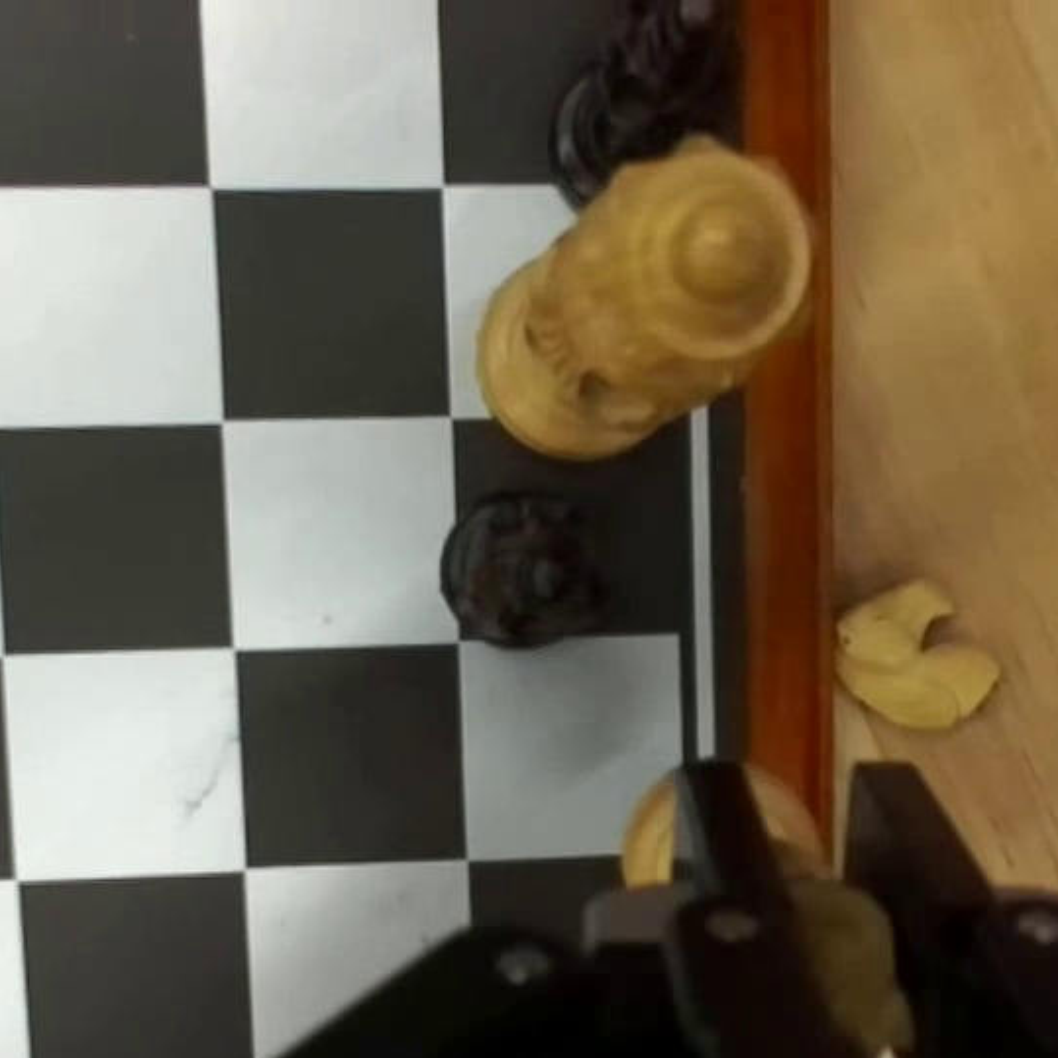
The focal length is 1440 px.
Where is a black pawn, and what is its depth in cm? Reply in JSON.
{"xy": [525, 591], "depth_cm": 20.3}
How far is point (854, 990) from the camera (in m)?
0.138
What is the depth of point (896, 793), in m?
0.156
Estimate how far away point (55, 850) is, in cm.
25.5
